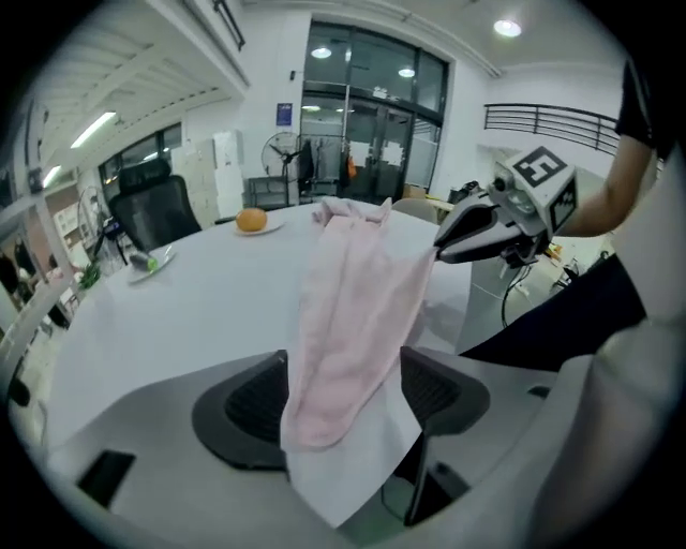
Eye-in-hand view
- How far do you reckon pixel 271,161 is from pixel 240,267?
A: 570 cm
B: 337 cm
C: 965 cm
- B
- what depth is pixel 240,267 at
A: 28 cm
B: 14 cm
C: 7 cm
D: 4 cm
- A
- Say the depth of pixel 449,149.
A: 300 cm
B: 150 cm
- A
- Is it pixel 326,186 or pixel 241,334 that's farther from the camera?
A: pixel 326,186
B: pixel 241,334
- A
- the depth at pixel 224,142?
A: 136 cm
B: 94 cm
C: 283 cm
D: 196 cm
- D
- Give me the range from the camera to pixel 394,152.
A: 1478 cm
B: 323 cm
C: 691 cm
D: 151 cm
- B
